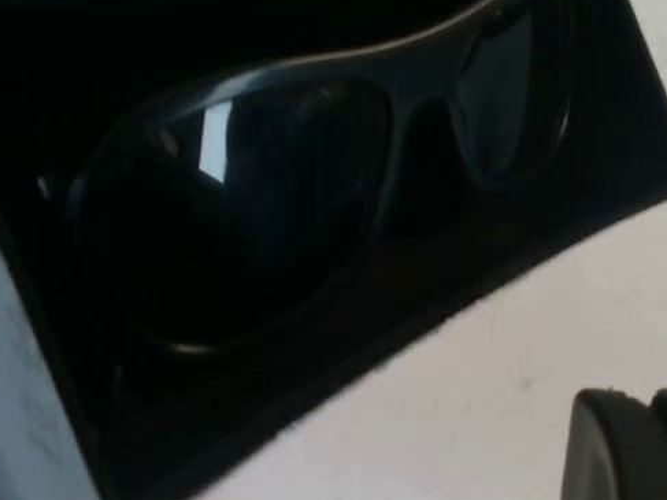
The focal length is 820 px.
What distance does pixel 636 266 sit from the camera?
23.4 centimetres

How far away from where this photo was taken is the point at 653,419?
0.328 ft

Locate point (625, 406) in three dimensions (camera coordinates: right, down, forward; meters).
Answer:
(0.036, 0.020, 0.104)

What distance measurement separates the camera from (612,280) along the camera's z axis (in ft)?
0.74

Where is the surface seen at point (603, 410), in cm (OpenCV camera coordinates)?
(3.3, 2.0, 10.2)

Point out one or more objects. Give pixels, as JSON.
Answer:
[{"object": "case", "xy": [466, 295]}, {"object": "glasses", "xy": [303, 171]}]

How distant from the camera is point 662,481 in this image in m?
0.08

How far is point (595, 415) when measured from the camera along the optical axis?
10.0 centimetres

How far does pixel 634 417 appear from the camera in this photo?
3.93 inches

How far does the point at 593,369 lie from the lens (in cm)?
21.3

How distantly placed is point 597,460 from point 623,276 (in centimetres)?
14.8

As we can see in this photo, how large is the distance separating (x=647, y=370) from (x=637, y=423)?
0.14 metres

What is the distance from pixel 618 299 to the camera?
226 millimetres
